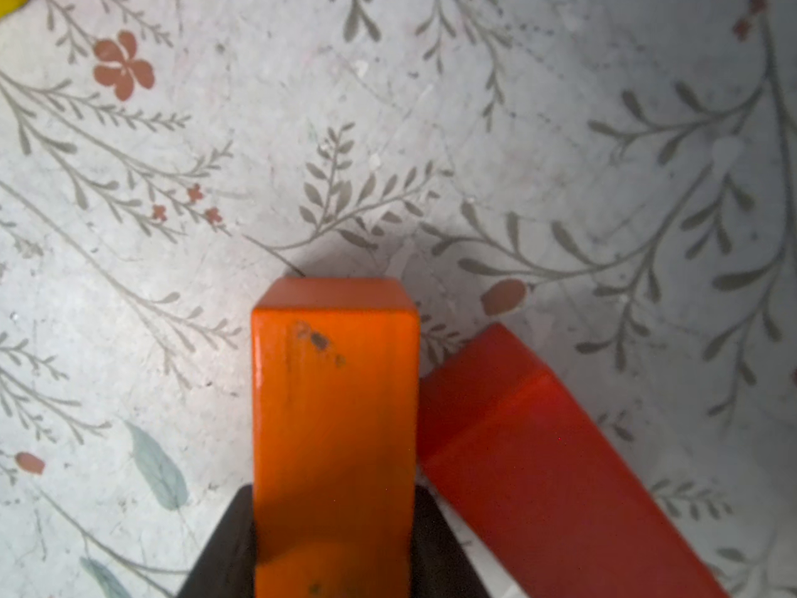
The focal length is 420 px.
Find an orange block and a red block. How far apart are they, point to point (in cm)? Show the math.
Orange block: at (332, 330), depth ≈ 7.5 cm
Red block: at (516, 455), depth ≈ 7.8 cm
Offset in the image plane ≈ 4.1 cm
Depth offset = 7.8 − 7.5 = 0.3 cm
Distance = √(offset in the image plane² + depth offset²) = √(4.1² + 0.3²) = 4.1 cm
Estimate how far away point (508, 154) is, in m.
0.096
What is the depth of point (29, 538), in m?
0.118
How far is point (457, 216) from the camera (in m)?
0.099
